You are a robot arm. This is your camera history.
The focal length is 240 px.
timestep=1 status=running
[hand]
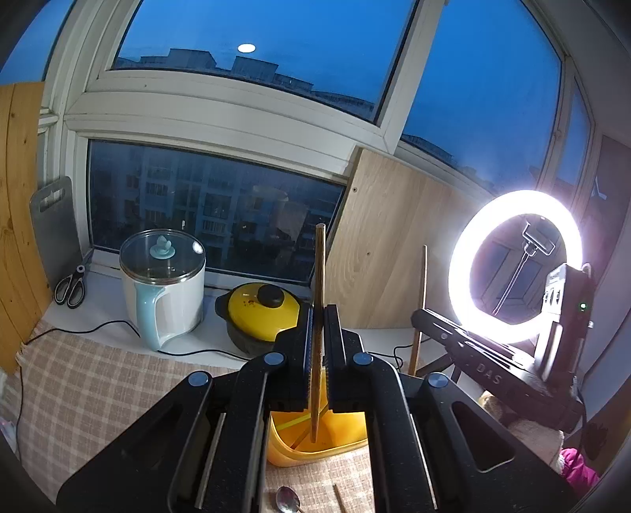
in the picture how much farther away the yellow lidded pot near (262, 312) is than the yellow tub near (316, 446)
approximately 11.8 cm
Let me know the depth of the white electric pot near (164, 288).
approximately 31.5 cm
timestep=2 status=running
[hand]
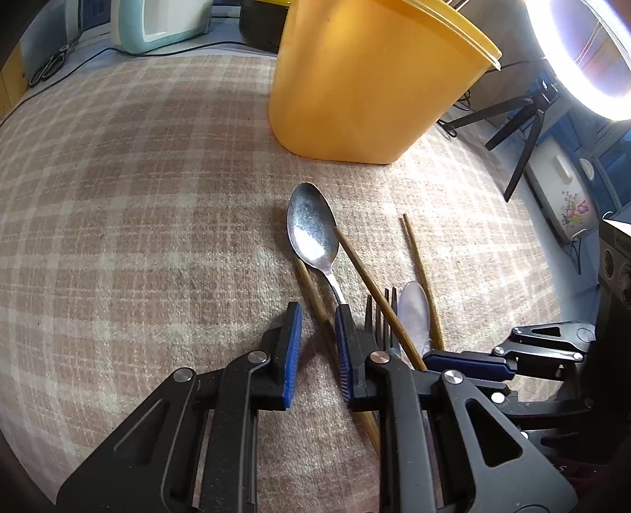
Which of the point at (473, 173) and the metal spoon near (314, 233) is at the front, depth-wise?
the metal spoon near (314, 233)
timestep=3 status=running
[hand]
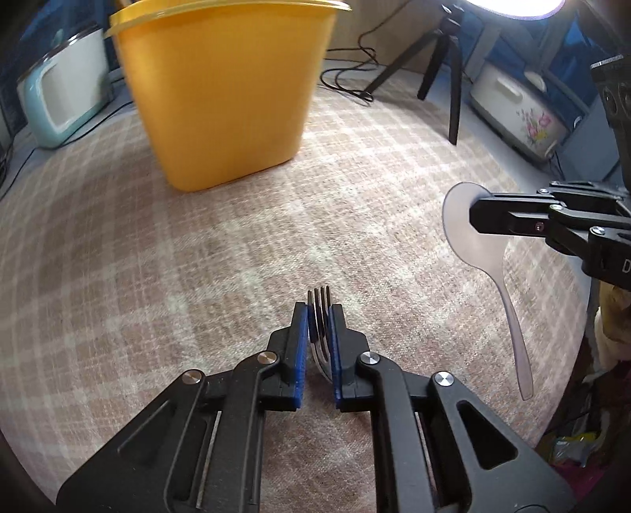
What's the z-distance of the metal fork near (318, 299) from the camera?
approximately 12.7 cm
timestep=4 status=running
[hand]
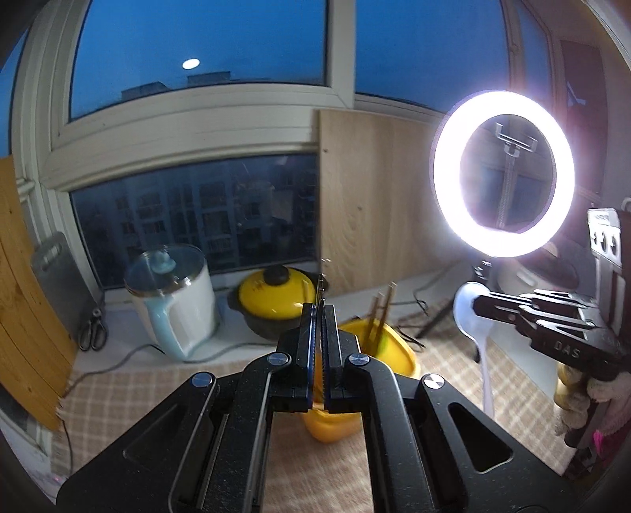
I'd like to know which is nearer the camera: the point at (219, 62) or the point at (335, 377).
the point at (335, 377)
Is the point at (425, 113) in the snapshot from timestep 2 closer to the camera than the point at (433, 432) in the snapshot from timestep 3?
no
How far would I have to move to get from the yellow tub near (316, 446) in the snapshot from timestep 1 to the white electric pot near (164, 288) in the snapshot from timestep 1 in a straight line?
approximately 34.3 cm
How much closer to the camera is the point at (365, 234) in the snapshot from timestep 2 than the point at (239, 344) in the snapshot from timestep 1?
24.9 cm
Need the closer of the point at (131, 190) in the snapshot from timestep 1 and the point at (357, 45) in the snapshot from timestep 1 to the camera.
the point at (357, 45) in the snapshot from timestep 1
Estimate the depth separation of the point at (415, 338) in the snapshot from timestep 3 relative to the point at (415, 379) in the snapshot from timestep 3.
approximately 7.1 cm
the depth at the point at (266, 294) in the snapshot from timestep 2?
approximately 12.6 cm
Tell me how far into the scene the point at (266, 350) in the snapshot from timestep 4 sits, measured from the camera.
approximately 41.7 cm
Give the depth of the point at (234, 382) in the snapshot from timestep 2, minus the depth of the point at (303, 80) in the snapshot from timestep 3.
-6.6 cm
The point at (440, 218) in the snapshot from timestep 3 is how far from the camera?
approximately 19.6 cm
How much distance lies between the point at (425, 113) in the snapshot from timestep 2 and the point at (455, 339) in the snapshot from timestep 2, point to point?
approximately 16.7 cm
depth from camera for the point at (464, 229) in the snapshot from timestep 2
approximately 20.8 cm
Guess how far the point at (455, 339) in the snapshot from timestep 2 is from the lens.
approximately 15.4 cm
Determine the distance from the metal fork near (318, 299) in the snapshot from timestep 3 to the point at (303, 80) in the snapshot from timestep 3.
approximately 13.5 cm
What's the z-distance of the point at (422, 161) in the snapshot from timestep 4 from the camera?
approximately 52.5 cm
